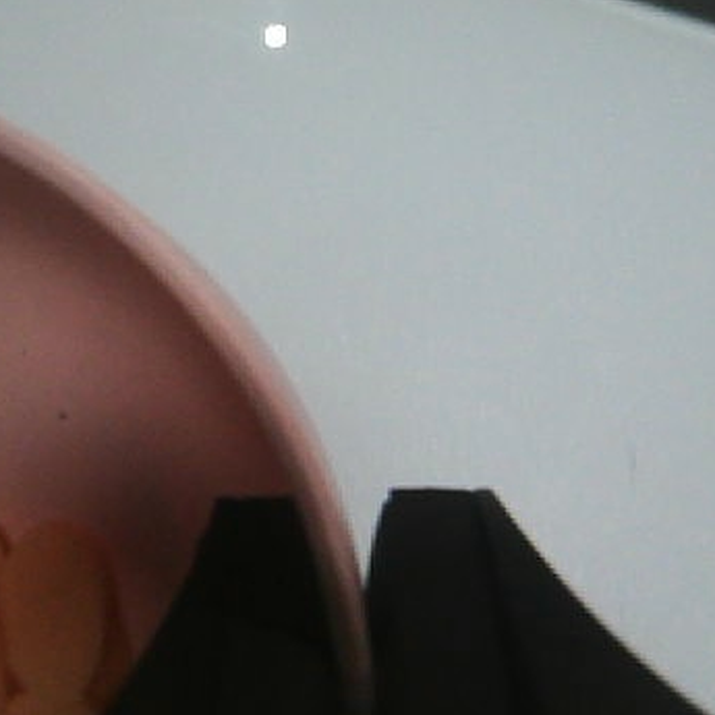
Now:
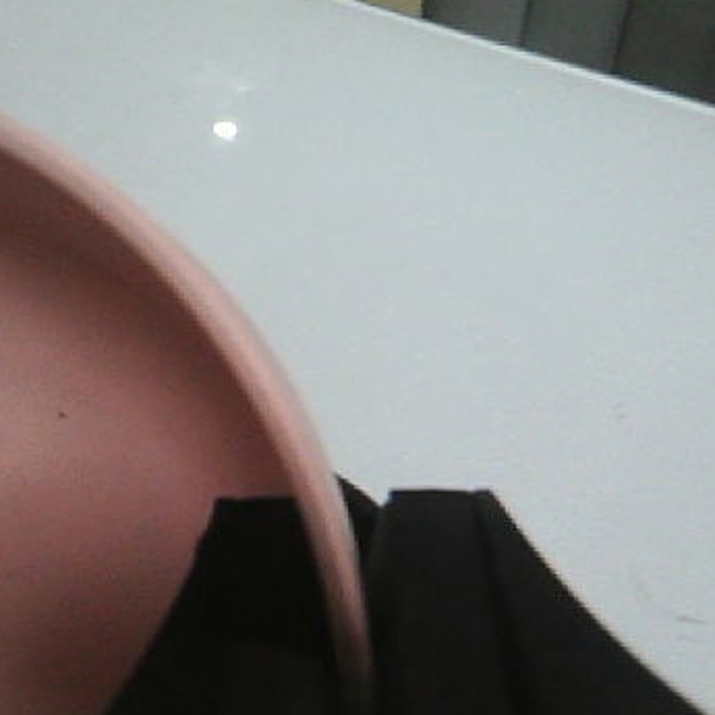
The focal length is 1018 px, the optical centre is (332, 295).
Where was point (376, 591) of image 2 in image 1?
on the gripper
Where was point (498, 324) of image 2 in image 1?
[520, 326]
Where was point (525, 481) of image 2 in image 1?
hidden
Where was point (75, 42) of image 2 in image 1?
out of view
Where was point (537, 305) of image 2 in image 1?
[566, 302]
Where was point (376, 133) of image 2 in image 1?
[391, 88]
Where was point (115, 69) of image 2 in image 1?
[104, 16]
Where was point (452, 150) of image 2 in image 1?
[478, 107]
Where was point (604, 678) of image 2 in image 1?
on the gripper
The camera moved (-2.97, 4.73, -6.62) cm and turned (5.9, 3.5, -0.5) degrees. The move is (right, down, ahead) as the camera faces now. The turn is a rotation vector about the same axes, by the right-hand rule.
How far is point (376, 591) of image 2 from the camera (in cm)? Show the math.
Match in image 1: it moves with the camera, so can't triangulate
Depth by eye ≈ 9.3 cm
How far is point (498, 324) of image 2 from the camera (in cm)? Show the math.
Match in image 1: (520, 326)
Lens distortion: small
With the camera's turn undone = (520, 326) rotated by (-5.9, -3.5, 0.5) degrees = (457, 432)
Shift in y = 432 - 324 = 108 px
Pixels from centre = 432 - 295 = 137 px
Depth = (focal length × move down - pixels from centre × move ahead) / shift = (1018 × 4.73 - 137 × (-6.62)) / 108 = (4815.14 - (-906.94)) / 108 = 5722.08 / 108 = 53.0 cm
